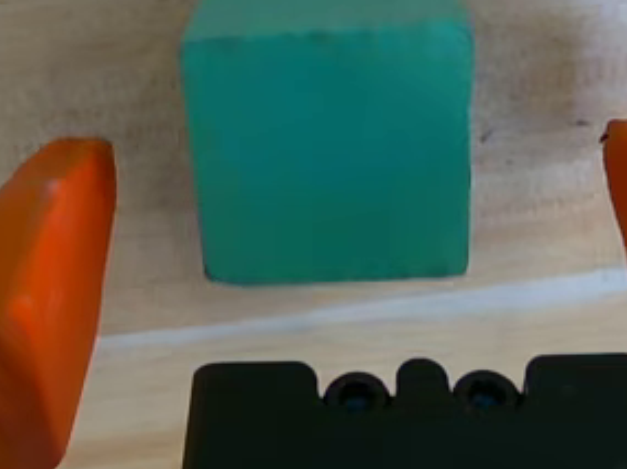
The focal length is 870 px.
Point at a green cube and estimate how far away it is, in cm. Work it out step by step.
Position in the image: (324, 71)
Edge pixels: (190, 126), (467, 115)
Size in pixels = sqrt((467 - 190)^2 + (126 - 115)^2) = 277 px
Real size: about 3.9 cm
Depth = focal length * real size / size in pixels = 870 * 3.9 / 277 = 12.2 cm
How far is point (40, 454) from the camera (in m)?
0.106
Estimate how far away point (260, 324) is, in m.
0.184
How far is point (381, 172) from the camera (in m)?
0.124
